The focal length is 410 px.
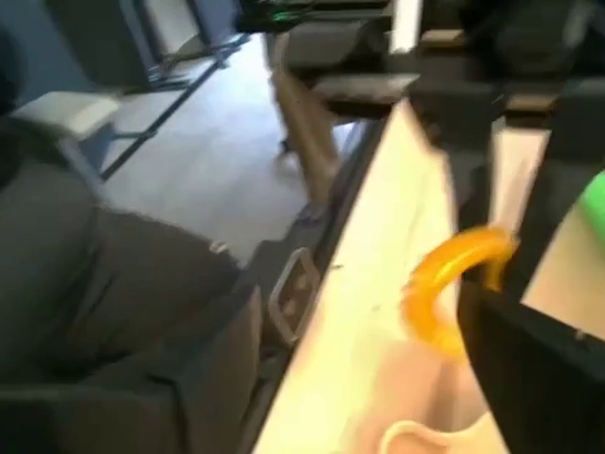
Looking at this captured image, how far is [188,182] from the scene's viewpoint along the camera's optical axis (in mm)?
1815

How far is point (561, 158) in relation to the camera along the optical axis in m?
0.120

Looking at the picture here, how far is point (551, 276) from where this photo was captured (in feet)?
0.808

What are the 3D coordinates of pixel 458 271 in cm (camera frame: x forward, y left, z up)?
(11.6, -4.5, -1.3)

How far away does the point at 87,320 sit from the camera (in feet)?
1.900

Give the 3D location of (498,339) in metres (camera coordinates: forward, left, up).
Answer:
(0.083, -0.041, -0.024)

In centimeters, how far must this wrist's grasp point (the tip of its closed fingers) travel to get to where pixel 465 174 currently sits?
5.9

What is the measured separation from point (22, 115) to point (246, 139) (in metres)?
1.280

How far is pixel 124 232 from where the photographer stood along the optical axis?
2.073 ft

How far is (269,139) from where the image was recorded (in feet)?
6.298

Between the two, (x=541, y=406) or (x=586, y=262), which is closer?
(x=541, y=406)

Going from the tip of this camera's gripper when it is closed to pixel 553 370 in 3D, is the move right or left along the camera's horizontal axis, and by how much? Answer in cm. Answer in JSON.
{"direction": "right", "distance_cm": 2.5}

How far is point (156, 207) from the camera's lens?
1739mm

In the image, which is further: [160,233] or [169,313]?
[160,233]

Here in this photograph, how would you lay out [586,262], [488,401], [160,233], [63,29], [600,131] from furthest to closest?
[63,29] → [160,233] → [586,262] → [600,131] → [488,401]

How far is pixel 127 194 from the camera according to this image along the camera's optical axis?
1836mm

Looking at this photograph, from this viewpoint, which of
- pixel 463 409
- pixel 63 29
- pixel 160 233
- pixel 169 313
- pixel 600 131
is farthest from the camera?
pixel 63 29

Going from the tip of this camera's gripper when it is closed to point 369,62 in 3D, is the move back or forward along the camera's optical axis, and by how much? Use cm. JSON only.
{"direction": "forward", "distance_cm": 4.6}

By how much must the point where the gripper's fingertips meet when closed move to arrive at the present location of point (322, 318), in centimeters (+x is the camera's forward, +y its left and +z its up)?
(15.2, 0.5, -4.0)

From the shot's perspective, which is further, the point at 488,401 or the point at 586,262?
the point at 586,262

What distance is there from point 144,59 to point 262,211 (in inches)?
60.69

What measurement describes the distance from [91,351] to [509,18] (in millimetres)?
640

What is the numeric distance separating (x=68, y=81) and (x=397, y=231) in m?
2.092

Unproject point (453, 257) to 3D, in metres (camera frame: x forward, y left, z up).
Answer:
(0.115, -0.044, -0.009)

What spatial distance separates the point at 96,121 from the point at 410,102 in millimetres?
696

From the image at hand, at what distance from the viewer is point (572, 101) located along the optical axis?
0.113m

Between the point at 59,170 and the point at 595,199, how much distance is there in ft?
2.197
